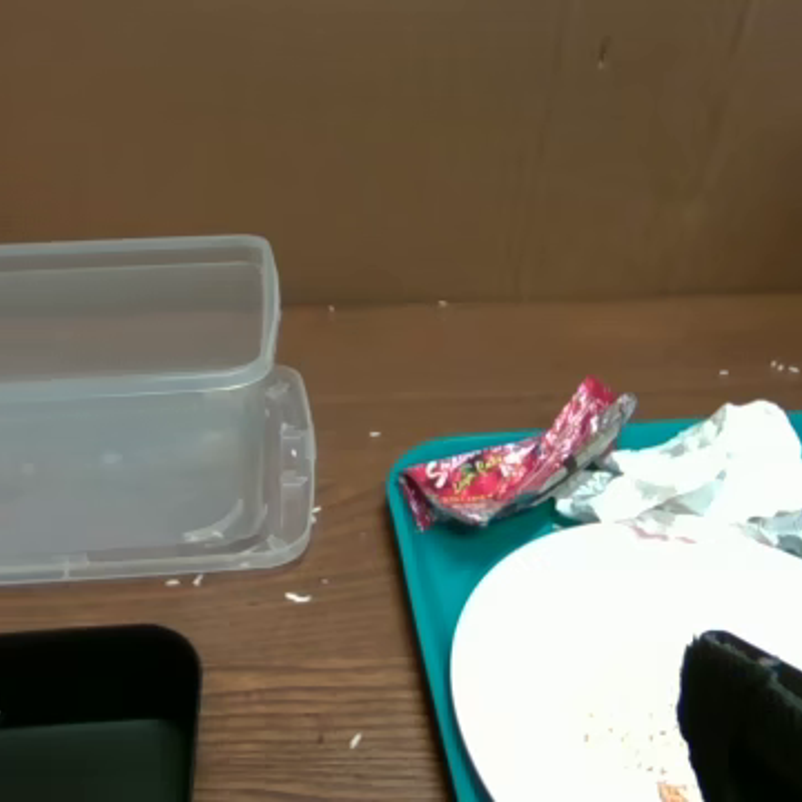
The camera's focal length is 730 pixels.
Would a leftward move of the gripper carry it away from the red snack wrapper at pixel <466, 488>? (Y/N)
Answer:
Y.
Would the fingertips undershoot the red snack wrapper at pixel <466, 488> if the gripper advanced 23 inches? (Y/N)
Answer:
N.
